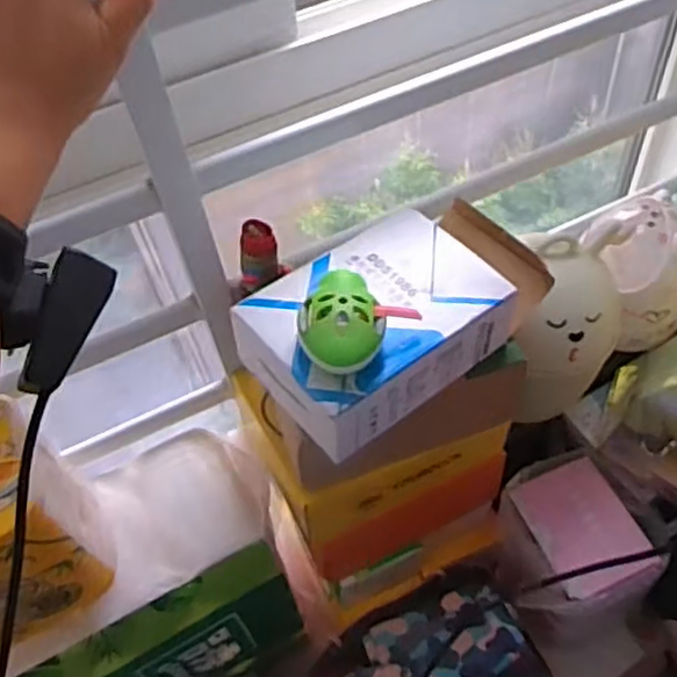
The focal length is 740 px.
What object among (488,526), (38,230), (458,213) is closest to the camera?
(38,230)

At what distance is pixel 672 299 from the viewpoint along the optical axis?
689 millimetres

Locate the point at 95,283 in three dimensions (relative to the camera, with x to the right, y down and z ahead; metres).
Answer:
(-0.122, -0.027, 0.378)

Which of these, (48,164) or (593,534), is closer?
(48,164)

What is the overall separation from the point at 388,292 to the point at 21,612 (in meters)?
0.340

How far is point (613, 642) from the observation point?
2.371 ft

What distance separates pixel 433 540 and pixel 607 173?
0.522m

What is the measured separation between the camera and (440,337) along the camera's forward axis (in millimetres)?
476

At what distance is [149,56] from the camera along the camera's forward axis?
41.4cm

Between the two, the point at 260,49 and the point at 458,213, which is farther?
the point at 458,213

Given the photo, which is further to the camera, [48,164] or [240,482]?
[240,482]

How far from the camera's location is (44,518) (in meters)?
0.488

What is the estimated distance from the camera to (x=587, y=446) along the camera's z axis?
2.378 ft

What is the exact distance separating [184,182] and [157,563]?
12.10 inches

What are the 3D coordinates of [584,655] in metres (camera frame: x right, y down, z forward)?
(0.241, 0.311, 0.711)

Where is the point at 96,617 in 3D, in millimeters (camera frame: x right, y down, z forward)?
(-186, 215, 576)

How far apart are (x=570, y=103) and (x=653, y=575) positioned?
515 mm

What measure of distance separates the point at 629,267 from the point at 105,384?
606 millimetres

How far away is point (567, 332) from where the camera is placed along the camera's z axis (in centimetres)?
60.2

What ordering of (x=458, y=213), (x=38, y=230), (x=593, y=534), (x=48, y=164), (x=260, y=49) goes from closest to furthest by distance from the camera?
(x=48, y=164)
(x=38, y=230)
(x=260, y=49)
(x=458, y=213)
(x=593, y=534)

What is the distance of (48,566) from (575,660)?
0.501 metres

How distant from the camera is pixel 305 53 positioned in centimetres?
55.1

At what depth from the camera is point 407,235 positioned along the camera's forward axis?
540mm
